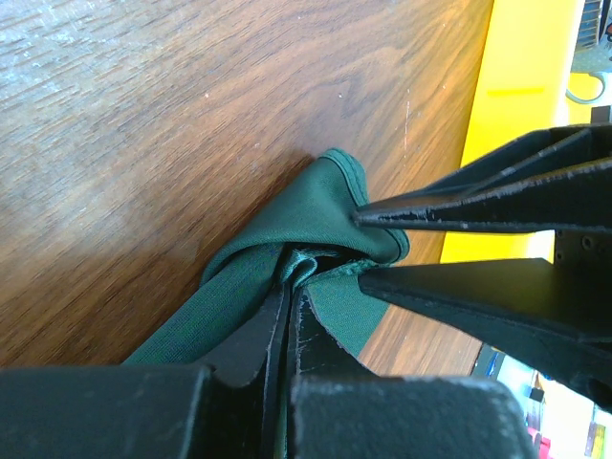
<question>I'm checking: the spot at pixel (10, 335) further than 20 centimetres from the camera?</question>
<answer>no</answer>
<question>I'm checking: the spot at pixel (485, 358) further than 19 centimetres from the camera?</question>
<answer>yes</answer>
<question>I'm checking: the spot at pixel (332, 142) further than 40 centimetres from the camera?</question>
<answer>no</answer>
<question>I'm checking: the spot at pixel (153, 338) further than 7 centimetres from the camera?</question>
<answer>yes</answer>
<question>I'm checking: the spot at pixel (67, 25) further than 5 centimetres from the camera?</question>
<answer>yes</answer>
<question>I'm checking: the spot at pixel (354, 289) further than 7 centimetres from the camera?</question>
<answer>yes</answer>
